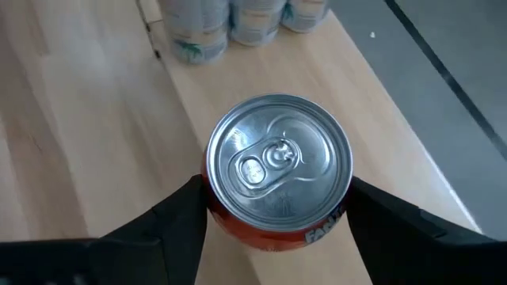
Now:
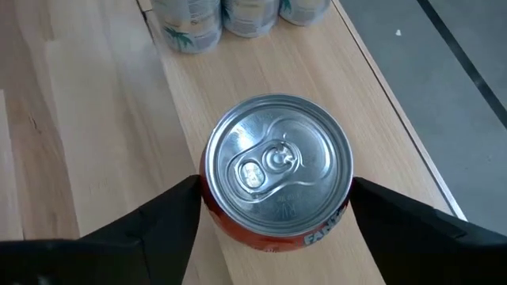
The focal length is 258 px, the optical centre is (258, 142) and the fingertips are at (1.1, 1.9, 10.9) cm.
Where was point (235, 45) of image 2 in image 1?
[241, 54]
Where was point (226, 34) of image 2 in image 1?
[232, 44]
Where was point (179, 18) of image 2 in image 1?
[191, 30]
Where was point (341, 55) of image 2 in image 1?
[341, 59]
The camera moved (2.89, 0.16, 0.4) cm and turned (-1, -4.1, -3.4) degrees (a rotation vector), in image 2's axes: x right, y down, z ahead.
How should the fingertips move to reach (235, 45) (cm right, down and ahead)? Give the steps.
Match in image 1: (241, 54)
Lens distortion: small
Corrected for the turn = (241, 54) rotated by (1, 4.1, 3.4) degrees = (265, 49)
Parallax in x = 265 − 235 = 30 px
Pixels from centre = 265 − 258 = 7 px
Depth = (focal length × move right − pixels from centre × move ahead) / parallax = (258 × 2.89 − 7 × 0.4) / 30 = (745.62 − 2.8) / 30 = 742.82 / 30 = 24.8 cm
Right of the camera = (x − centre x) × depth / focal length = (235 − 258) × 24.8 / 258 = -2.2 cm
Down from the camera = (y − centre y) × depth / focal length = (45 − 142) × 24.8 / 258 = -9.3 cm
Offset = (right, down, depth) − fingertips = (-2.2, -9.3, 24.8) − (1.1, 1.9, 10.9) = (-3.3, -11.2, 13.9) cm
Would closing now pinch that exact spot? no
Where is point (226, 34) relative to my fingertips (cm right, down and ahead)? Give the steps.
Match in image 1: (232, 44)
Lens distortion: small
Corrected for the turn = (232, 44) rotated by (1, 4.1, 3.4) degrees = (256, 38)
Parallax in x = 256 − 226 = 30 px
Pixels from centre = 256 − 258 = -2 px
Depth = (focal length × move right − pixels from centre × move ahead) / parallax = (258 × 2.89 − (-2) × 0.4) / 30 = (745.62 − (-0.8)) / 30 = 746.42 / 30 = 24.9 cm
Right of the camera = (x − centre x) × depth / focal length = (226 − 258) × 24.9 / 258 = -3.1 cm
Down from the camera = (y − centre y) × depth / focal length = (34 − 142) × 24.9 / 258 = -10.4 cm
Offset = (right, down, depth) − fingertips = (-3.1, -10.4, 24.9) − (1.1, 1.9, 10.9) = (-4.2, -12.3, 14.0) cm
Would closing now pinch that exact spot? no
